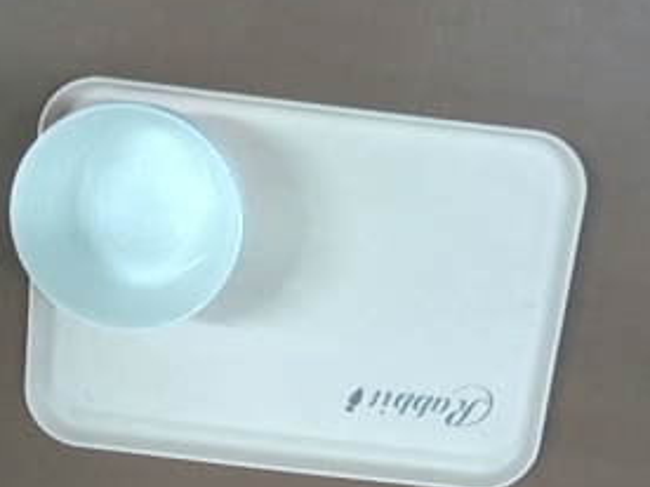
**Tell me the distance from the camera to the tray. Tell me briefly.**
The tray lies at roughly 53.3 cm from the camera.

**Planning a pinch grasp on the bowl: how wide is it? Tell me briefly.**
The breadth of the bowl is about 11.9 cm.

